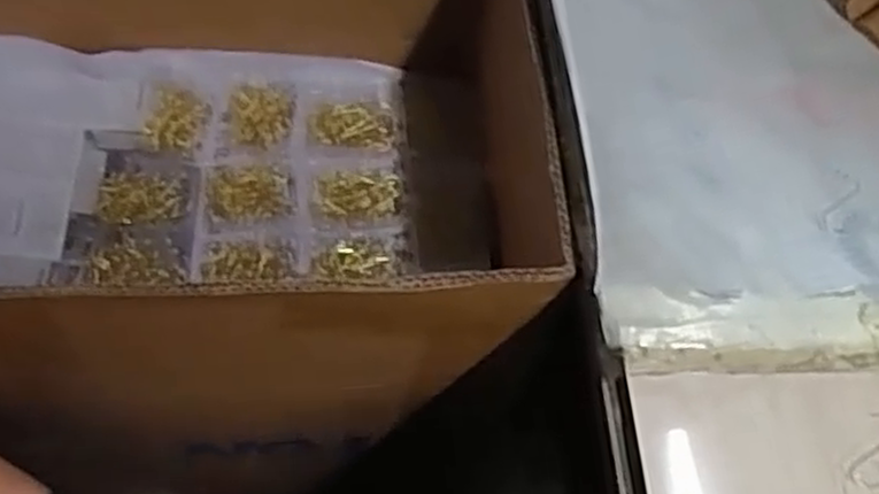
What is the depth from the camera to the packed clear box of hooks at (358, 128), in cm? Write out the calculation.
Opposite edges: (309, 122), (397, 127)
True size parallel to the image plane ≈ 7.3 cm
Size in pixels = √((397 - 309)² + (127 - 122)²) = 88 px
Focal length ≈ 890 px
Depth = focal length × true size / size in pixels = 890 × 7.3 / 88 = 73.8 cm
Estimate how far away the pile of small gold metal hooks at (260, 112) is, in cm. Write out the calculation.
Opposite edges: (225, 115), (293, 115)
True size parallel to the image plane ≈ 5.6 cm
Size in pixels = 293 - 225 = 68 px
Depth = focal length × true size / size in pixels = 890 × 5.6 / 68 = 73.3 cm
